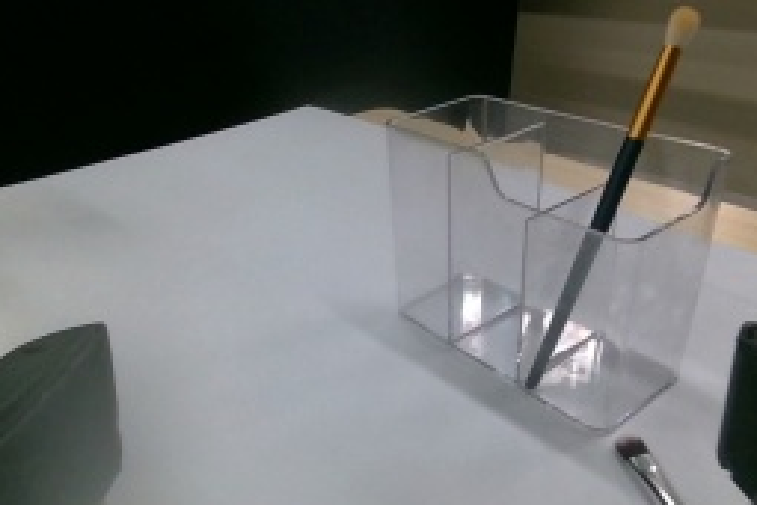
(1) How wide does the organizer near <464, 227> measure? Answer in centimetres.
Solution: About 13.0 cm.
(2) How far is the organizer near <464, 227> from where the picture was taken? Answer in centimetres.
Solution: About 26.4 cm.
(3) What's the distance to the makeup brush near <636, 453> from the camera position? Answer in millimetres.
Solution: About 235 mm.
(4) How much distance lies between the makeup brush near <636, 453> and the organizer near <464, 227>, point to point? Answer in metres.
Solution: About 0.108 m.
